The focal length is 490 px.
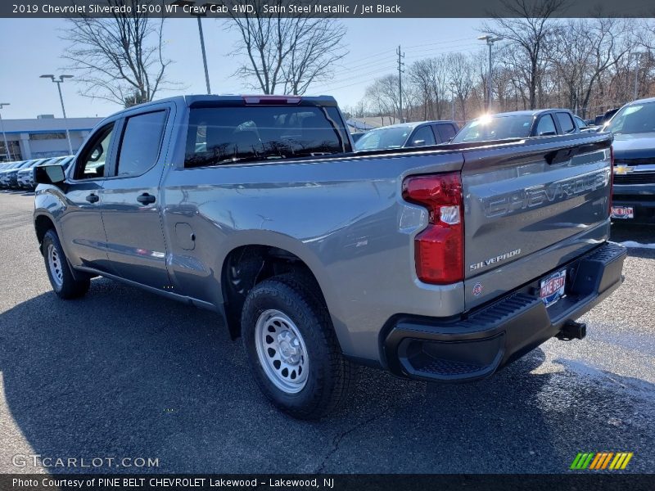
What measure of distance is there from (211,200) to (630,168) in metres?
5.86

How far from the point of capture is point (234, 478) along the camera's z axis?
2506 mm

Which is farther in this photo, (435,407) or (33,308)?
(33,308)

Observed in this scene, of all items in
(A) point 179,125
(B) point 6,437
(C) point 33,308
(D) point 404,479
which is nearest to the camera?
(D) point 404,479

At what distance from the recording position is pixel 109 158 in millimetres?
4473

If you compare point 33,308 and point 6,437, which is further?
point 33,308

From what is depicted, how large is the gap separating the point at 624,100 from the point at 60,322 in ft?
161

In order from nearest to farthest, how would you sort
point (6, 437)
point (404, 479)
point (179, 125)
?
1. point (404, 479)
2. point (6, 437)
3. point (179, 125)

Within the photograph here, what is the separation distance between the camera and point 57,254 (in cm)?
561

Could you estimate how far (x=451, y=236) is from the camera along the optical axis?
2.14 meters

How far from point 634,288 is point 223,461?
4245 mm

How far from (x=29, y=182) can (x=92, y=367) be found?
26696mm

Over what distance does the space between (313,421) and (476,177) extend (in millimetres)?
1710

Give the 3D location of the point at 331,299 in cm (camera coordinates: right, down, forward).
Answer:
(2, 28, 254)

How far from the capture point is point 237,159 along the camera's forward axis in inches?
150

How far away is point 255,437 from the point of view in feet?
9.32

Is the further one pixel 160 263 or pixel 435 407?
pixel 160 263

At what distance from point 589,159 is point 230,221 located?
2.26 meters

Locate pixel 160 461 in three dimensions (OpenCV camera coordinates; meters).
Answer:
(-0.92, 1.19, 2.68)

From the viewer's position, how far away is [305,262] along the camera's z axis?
2613 millimetres

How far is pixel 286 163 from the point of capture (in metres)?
2.77

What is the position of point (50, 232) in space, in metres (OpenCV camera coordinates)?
(-3.26, -0.15, 5.73)

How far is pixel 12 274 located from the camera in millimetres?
7246
